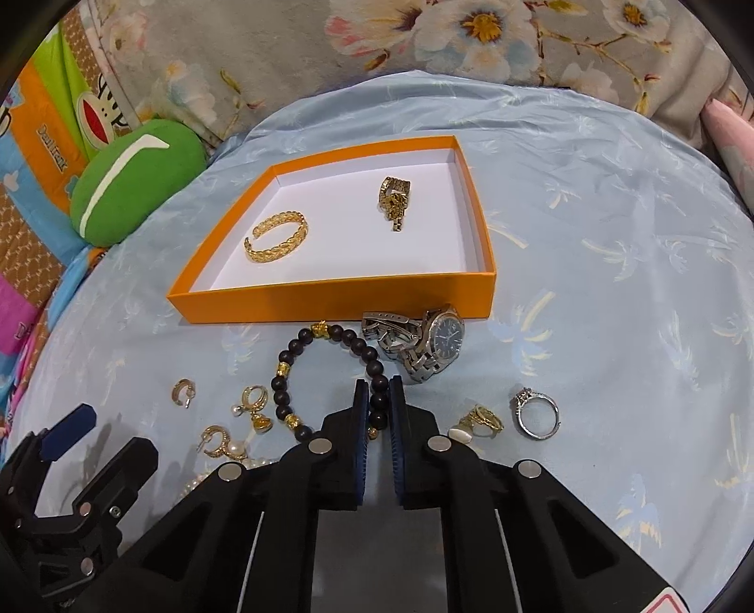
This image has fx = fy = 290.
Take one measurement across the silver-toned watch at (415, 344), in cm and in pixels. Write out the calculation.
Physical size ~ 3.8 cm
Opposite edges: (381, 348), (462, 340)
Size in pixels = sqrt((462 - 381)**2 + (348 - 340)**2) = 81 px
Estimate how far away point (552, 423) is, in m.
0.101
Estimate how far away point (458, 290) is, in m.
0.129
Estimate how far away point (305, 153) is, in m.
0.380
